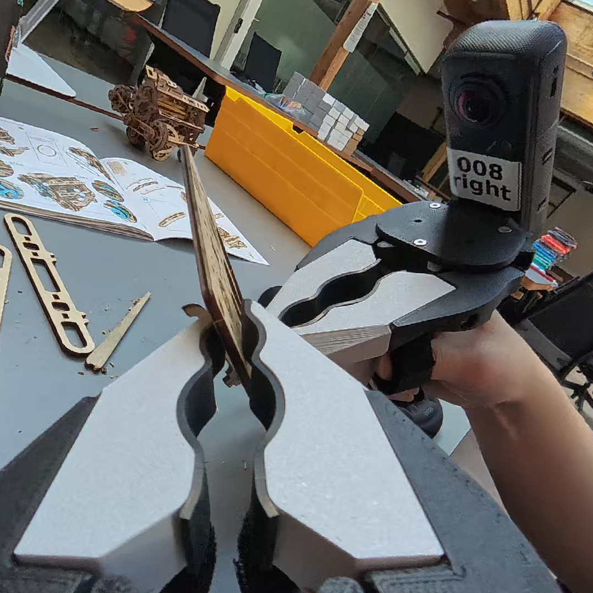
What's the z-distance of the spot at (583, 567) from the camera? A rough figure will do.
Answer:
30cm.
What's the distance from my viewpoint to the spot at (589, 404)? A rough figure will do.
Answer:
Around 465cm.
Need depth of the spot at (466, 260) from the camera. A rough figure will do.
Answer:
22cm or so.
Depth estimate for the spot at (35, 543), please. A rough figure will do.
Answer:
I'd estimate 6cm.
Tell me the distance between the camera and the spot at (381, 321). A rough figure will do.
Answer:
Maybe 19cm.
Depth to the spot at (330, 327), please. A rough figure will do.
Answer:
Maybe 19cm.
